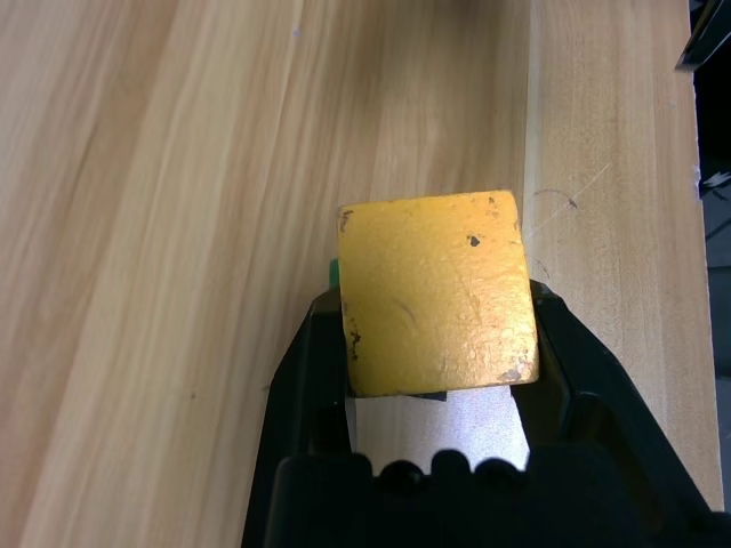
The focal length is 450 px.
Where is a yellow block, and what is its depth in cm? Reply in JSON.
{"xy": [435, 288], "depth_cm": 9.4}
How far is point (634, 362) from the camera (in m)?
0.21
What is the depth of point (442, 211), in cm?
9.9
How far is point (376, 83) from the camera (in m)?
0.26
